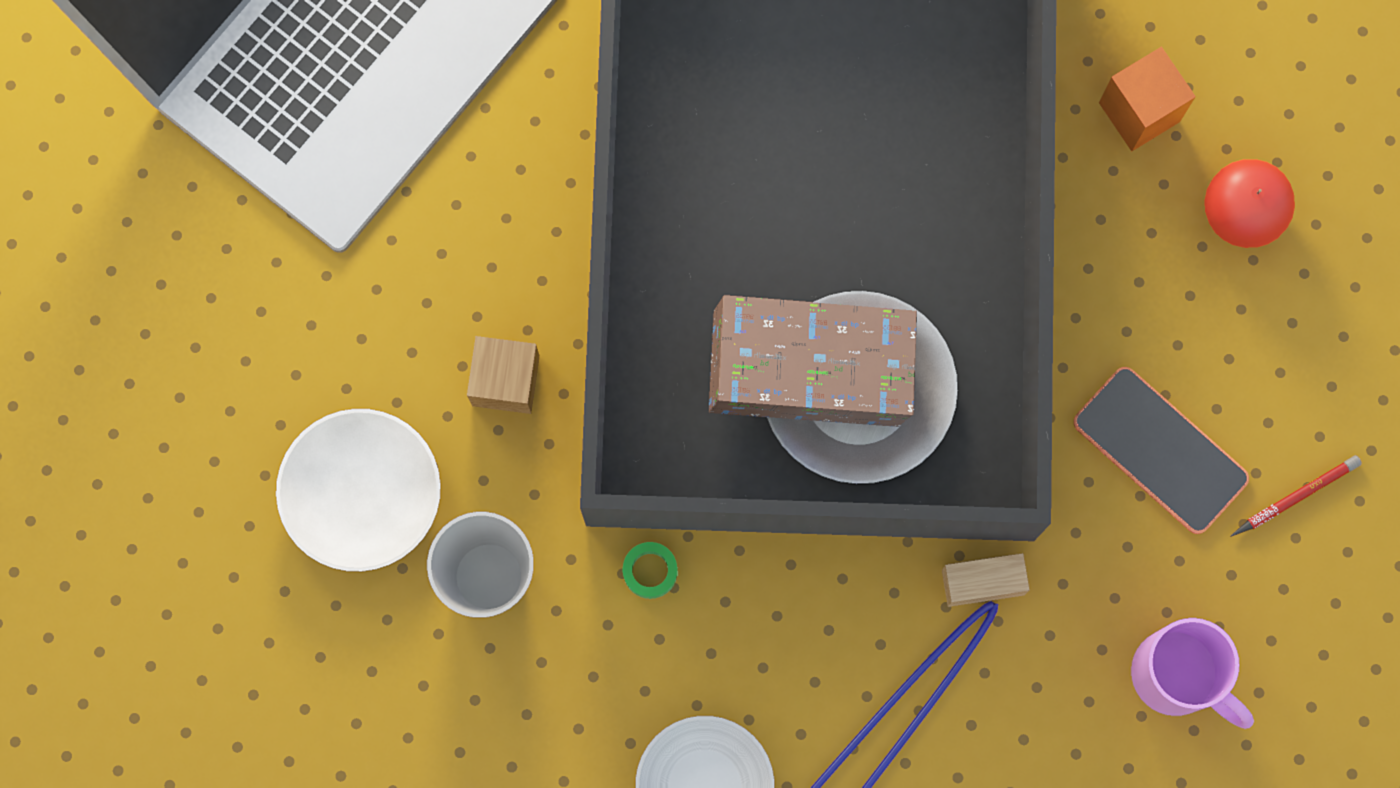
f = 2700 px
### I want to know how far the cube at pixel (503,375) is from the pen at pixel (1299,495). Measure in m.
0.72

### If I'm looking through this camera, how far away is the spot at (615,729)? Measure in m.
2.38

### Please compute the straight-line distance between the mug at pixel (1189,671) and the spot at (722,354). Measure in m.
0.50

